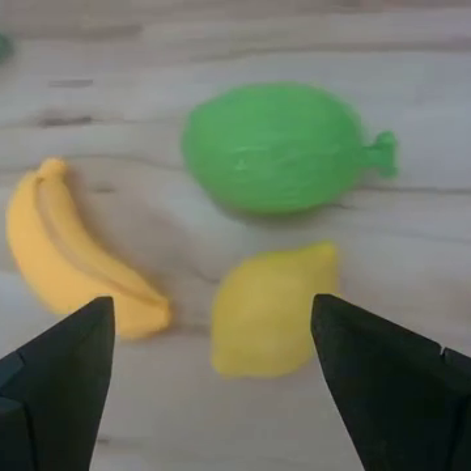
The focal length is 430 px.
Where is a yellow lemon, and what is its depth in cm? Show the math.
Location: (270, 310)
Opposite edges: (274, 251), (274, 376)
Size in the image = 376 − 251 = 125 px
Real size ≈ 4.6 cm
Distance = focal length × real size / size in the image = 430 × 4.6 / 125 = 15.8 cm
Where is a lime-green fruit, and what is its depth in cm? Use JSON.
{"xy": [285, 148], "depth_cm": 14.7}
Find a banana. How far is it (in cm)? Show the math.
Location: (81, 255)
Opposite edges: (18, 184), (133, 339)
Size in the image = √((133 − 18)² + (339 − 184)²) = 193 px
Real size ≈ 8.7 cm
Distance = focal length × real size / size in the image = 430 × 8.7 / 193 = 19.4 cm
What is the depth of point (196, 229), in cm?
19.5
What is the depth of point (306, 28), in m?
0.192
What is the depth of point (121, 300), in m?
0.172
